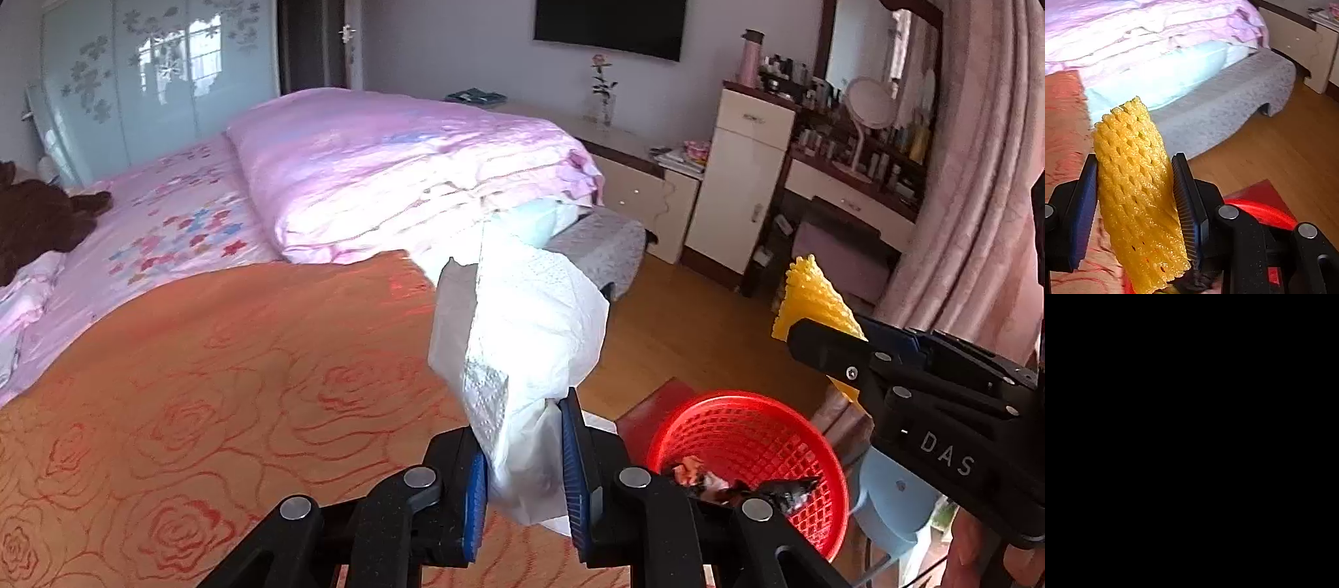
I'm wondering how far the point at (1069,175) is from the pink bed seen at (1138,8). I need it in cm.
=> 66.7
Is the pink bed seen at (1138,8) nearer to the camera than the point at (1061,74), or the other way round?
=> point at (1061,74)
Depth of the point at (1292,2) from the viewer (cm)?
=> 147.3
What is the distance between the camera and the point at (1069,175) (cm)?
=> 27.0
